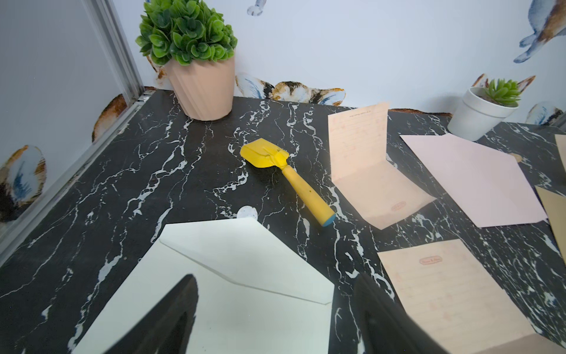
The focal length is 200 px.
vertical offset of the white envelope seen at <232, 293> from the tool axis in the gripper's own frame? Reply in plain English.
Moving 118 mm down aligns it.
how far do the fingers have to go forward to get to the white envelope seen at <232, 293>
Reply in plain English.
The white envelope seen at <232, 293> is 74 mm ahead.
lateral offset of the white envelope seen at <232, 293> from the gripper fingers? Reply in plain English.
48 mm to the left, approximately.
